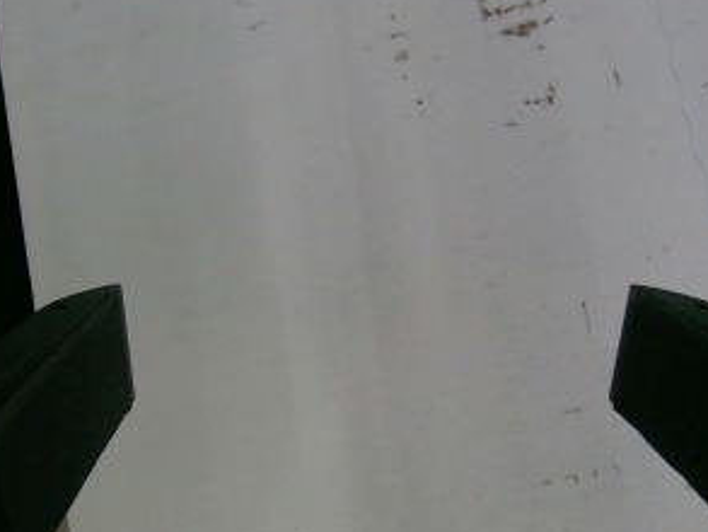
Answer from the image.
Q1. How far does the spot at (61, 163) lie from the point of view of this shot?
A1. 23.1 centimeters.

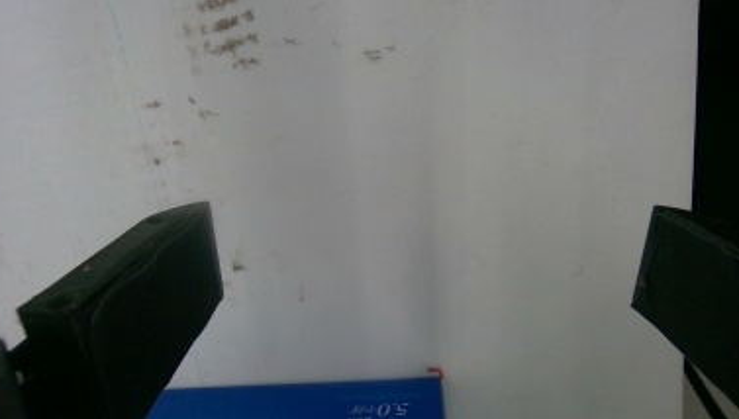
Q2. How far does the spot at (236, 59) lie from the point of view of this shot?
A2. 22.6 centimeters.

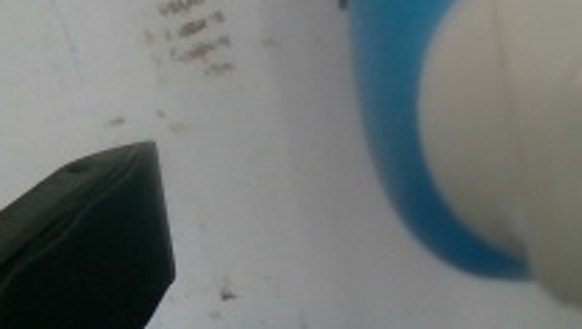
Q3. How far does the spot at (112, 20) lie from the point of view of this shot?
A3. 29.7 centimeters.

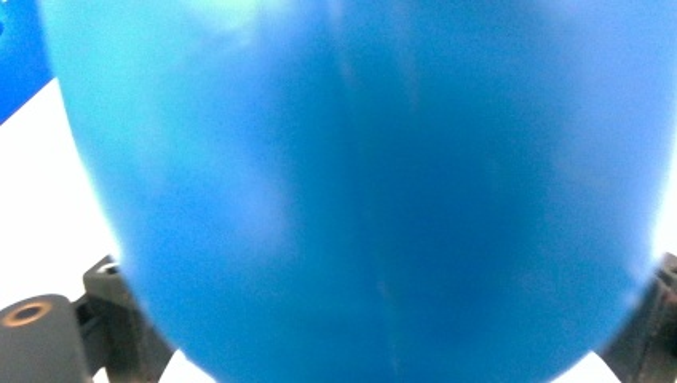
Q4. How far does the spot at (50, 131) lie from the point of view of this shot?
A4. 27.4 centimeters.

